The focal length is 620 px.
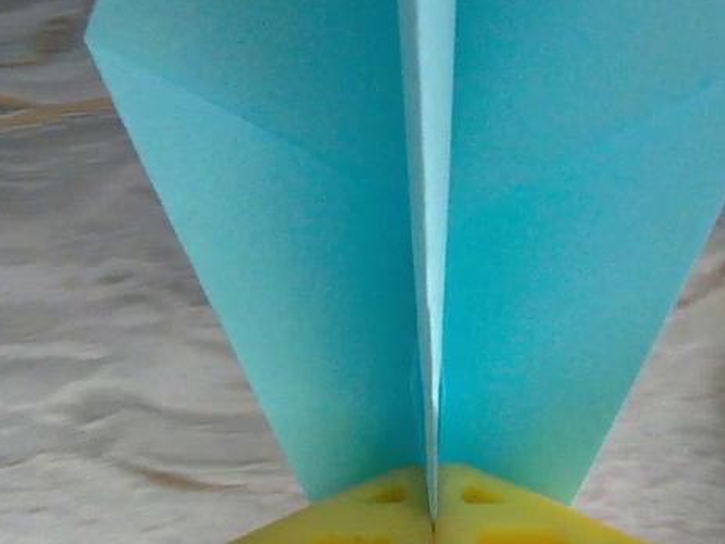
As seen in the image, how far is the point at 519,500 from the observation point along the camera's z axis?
0.076 metres

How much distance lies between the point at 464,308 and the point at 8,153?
0.325 feet

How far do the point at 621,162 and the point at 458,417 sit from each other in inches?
1.53

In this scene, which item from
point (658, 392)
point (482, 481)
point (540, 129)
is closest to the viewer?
point (540, 129)

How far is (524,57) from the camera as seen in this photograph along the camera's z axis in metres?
0.059

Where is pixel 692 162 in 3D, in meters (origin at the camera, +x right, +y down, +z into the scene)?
(0.034, -0.011, 0.060)

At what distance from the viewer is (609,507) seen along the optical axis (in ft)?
0.496

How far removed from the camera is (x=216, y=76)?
0.205 ft

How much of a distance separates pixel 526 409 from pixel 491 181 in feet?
0.112

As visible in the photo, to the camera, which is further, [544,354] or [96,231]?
[96,231]

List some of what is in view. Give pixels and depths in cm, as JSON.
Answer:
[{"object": "paper plane", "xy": [288, 203], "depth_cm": 6.7}]

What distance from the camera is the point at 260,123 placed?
2.47 inches

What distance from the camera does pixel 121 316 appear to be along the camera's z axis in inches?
5.06

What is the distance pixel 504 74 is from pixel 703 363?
5.10 inches

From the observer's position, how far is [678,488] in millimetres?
155

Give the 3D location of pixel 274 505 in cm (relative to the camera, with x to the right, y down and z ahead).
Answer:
(-1.9, 5.1, 13.6)

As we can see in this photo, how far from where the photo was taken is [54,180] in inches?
4.93

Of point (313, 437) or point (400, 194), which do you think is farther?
point (313, 437)
